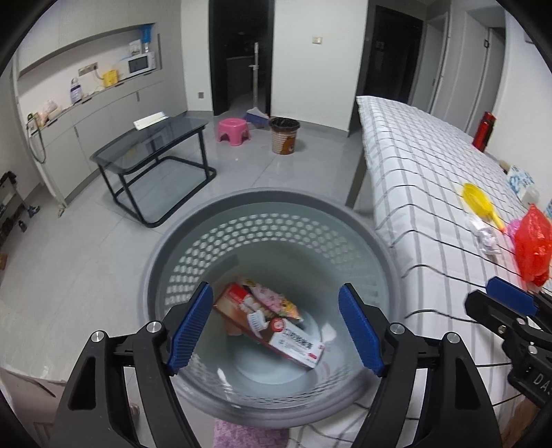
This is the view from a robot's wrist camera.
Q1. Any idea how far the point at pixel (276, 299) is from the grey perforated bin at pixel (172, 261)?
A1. 200 millimeters

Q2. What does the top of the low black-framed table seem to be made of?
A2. Dark glass

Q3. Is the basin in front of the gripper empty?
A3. No, there are a few packaged items inside it.

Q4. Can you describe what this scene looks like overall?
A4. A round grey basin holding a few packaged items sits in front of the gripper, in a room with a pale floor. To the right is a table with a patterned white cover and some colourful items on it. A dark low table, white cabinets and doorways are further back.

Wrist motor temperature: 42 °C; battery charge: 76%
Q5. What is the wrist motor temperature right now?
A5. The wrist motor temperature is 42 °C.

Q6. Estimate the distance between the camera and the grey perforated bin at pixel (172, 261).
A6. 223 millimeters

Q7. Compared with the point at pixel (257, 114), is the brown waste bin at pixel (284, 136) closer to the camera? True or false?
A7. True

